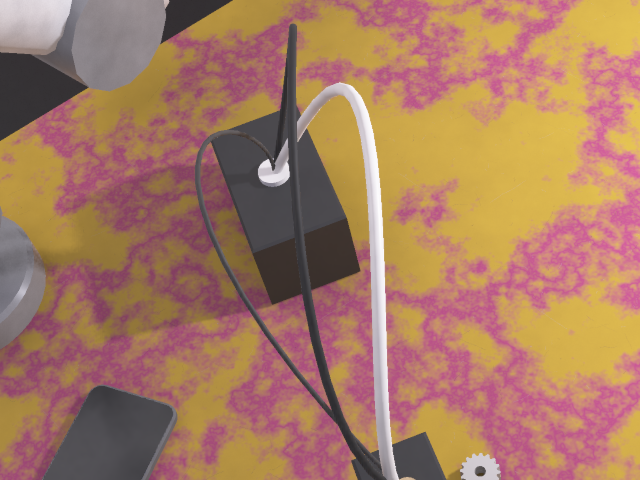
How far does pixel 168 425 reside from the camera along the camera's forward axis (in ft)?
2.898

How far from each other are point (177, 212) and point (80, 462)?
0.240 meters

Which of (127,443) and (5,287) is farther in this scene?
(5,287)

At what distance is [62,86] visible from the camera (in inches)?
97.30

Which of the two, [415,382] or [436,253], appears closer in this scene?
[415,382]

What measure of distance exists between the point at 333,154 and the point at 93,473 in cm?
34.2

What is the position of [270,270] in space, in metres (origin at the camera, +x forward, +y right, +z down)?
(0.901, -0.038, 0.024)

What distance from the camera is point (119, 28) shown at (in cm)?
96.2

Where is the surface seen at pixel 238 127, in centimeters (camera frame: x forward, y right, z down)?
(95.0, -6.7, -9.2)

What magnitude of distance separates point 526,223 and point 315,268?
176 millimetres

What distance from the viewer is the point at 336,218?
0.880 metres

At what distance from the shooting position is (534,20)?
1069 millimetres

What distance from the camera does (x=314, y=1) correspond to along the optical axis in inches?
44.59

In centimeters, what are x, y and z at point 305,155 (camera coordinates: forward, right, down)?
(92.0, -1.1, -6.7)

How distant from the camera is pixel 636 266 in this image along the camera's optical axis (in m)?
0.902

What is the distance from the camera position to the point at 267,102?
1067mm

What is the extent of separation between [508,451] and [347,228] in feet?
0.673

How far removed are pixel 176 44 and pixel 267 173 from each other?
27.9 cm

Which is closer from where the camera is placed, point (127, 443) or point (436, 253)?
point (127, 443)

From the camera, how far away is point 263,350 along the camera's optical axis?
916 mm

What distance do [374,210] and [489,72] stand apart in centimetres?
41.5
